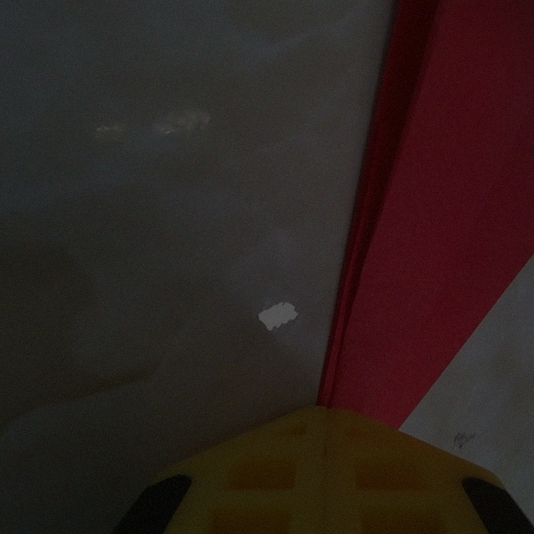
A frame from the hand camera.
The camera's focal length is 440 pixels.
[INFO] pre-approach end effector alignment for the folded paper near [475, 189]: right by 36 millimetres and up by 43 millimetres
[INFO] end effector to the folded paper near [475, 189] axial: 36 millimetres
